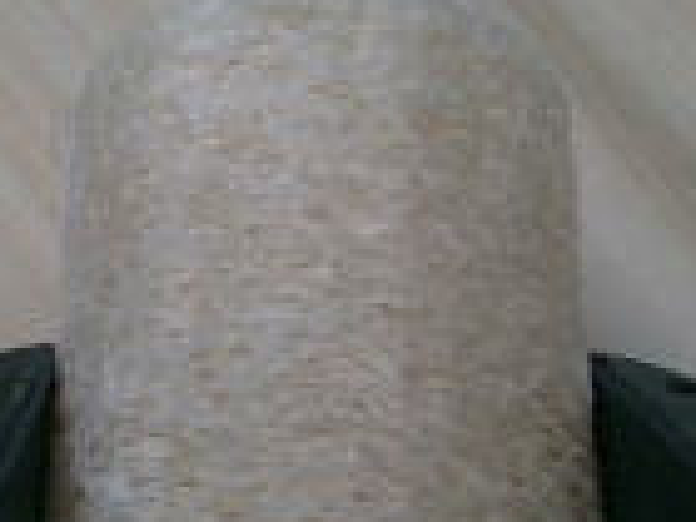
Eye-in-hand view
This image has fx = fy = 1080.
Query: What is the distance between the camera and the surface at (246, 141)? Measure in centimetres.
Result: approx. 7.7 cm
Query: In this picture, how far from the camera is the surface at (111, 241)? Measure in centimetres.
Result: approx. 7.9 cm
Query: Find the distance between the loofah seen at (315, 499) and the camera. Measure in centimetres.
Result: approx. 6.7 cm
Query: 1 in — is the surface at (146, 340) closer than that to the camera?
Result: nope
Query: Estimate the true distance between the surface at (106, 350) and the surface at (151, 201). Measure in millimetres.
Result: approx. 11 mm
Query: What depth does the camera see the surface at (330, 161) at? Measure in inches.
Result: approx. 3.0 in
